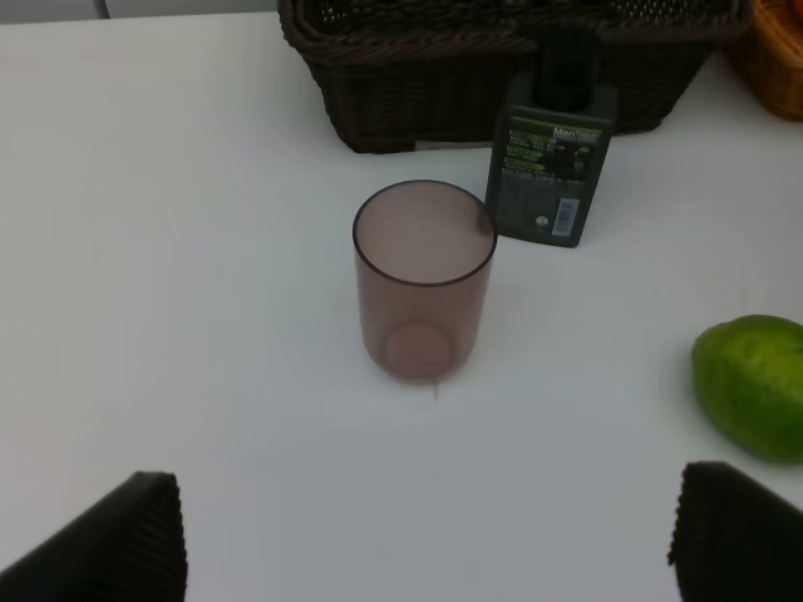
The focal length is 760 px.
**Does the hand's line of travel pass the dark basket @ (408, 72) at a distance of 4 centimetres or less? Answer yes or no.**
yes

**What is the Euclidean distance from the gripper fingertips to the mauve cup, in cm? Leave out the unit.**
27.4

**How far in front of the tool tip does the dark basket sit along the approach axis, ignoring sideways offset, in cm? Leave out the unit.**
38.1

